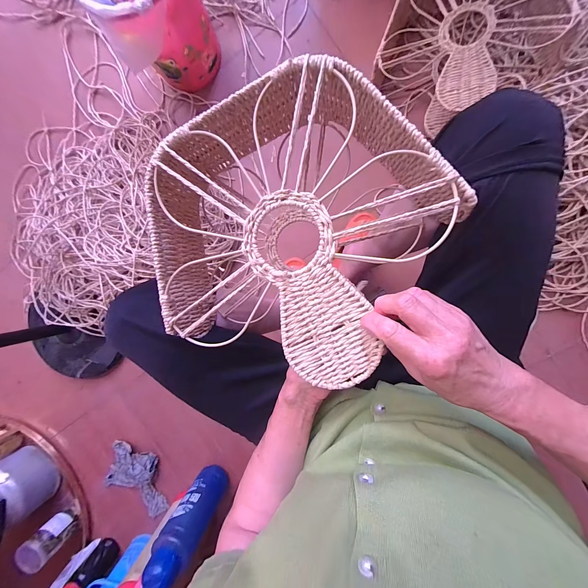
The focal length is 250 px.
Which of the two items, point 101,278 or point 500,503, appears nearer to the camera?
point 500,503

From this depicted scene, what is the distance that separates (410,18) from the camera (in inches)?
24.66

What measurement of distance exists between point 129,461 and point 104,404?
20.3cm

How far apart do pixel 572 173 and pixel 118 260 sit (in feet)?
3.579

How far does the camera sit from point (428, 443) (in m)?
0.264

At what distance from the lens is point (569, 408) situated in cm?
22.1

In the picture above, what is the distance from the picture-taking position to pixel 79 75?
76.9cm

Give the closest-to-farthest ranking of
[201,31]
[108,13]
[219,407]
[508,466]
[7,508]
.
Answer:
[508,466] → [219,407] → [108,13] → [201,31] → [7,508]

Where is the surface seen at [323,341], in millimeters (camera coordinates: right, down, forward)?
(34, 54, 287)

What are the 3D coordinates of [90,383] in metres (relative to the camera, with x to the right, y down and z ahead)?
(-0.719, 0.318, 0.894)

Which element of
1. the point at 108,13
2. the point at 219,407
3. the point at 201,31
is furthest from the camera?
the point at 201,31

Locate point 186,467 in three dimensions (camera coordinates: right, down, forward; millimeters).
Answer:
(-379, 612, 887)

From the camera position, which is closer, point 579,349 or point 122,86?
point 579,349

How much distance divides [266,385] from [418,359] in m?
0.223

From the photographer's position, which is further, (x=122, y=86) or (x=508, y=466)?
(x=122, y=86)

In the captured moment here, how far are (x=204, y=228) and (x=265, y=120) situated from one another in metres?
0.442

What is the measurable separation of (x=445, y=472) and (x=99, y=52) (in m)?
1.260

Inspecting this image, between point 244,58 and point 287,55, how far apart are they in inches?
4.82

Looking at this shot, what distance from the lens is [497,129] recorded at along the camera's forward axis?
24.4 centimetres

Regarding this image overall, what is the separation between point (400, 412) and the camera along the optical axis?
319 millimetres

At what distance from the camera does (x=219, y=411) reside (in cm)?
36.0

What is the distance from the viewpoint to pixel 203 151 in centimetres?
33.3

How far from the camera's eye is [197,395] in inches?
14.04
